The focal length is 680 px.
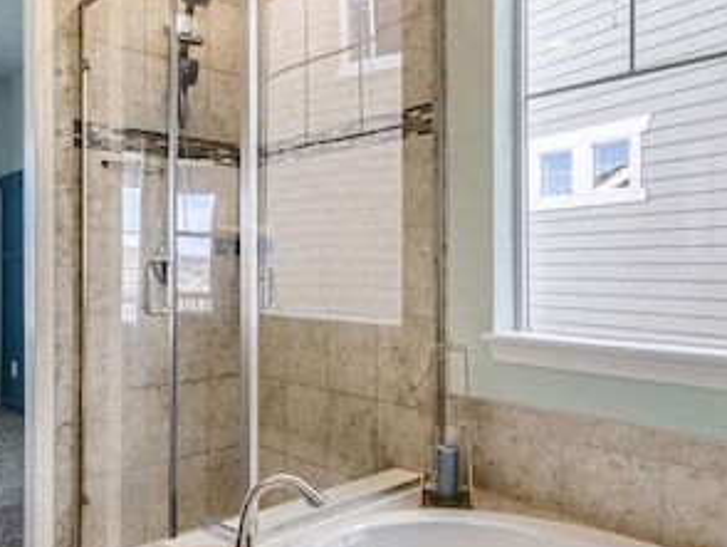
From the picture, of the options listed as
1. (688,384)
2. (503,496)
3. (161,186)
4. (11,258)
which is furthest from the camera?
(11,258)

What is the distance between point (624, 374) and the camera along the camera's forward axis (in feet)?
5.58

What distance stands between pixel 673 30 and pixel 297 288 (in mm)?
1282

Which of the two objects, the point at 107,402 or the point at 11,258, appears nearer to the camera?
the point at 107,402

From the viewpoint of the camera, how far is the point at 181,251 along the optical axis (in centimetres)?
227

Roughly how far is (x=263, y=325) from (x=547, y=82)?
1.10m

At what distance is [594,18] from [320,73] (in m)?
0.88

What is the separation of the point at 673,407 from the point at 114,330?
72.5 inches

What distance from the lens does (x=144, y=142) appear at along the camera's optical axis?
95.0 inches

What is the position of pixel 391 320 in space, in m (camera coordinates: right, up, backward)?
(0.10, -0.16, -2.26)

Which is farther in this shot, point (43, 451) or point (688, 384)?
point (43, 451)

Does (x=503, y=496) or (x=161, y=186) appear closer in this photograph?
(x=503, y=496)

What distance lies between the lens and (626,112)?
1825 mm

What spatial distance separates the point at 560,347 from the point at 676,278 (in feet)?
1.13

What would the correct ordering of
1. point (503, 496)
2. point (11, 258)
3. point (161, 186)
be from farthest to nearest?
1. point (11, 258)
2. point (161, 186)
3. point (503, 496)

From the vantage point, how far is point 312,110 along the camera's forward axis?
7.29ft

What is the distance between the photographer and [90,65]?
2.47 metres

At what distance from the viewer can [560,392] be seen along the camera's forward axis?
6.07 ft

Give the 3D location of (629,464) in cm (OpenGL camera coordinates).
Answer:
(66, -47, -169)

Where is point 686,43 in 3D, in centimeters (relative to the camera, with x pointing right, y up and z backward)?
(82, 58, -171)

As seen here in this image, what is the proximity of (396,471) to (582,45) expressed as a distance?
1397 millimetres

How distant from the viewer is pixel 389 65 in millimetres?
2260

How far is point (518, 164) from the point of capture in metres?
2.06
